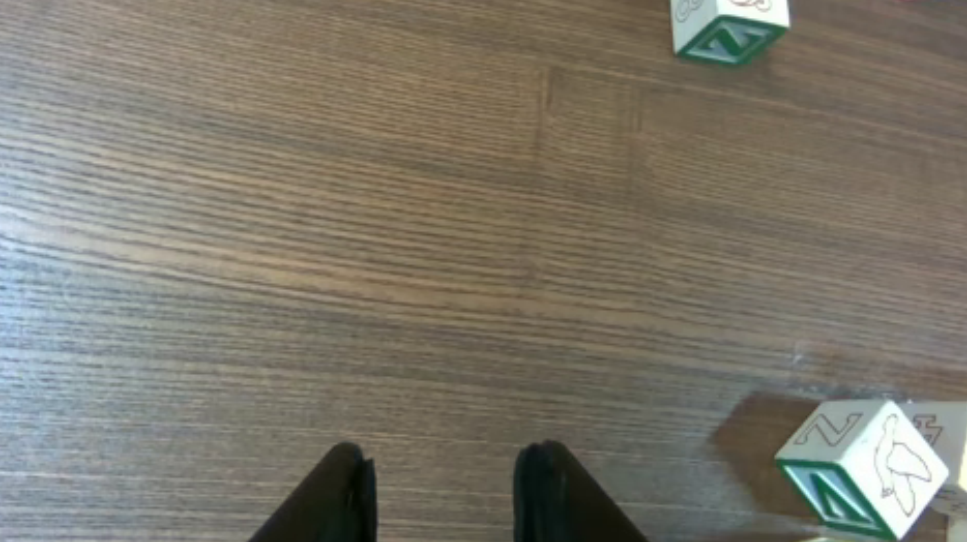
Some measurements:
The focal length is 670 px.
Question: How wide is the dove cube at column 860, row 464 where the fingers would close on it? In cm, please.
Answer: 4.1 cm

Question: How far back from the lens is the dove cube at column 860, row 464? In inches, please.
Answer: 7.8 in

